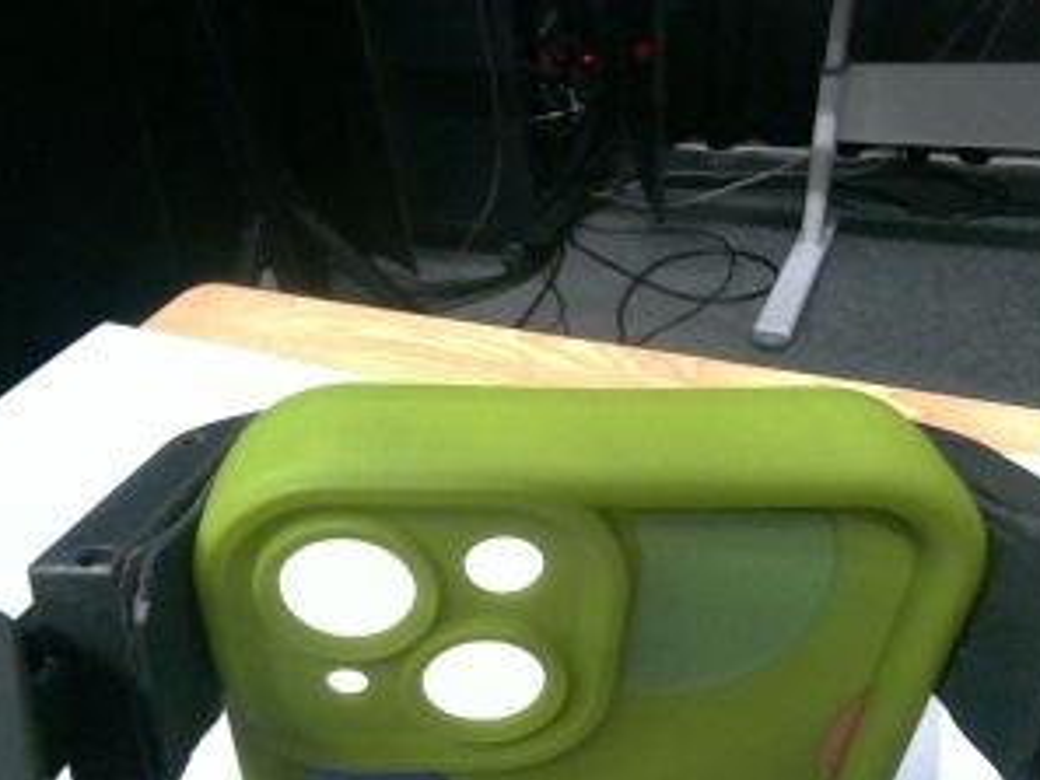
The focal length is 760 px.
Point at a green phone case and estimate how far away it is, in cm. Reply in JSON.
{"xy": [586, 606], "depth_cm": 7.2}
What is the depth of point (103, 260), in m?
1.296
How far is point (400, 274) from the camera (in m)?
1.697
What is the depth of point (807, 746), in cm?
8.1
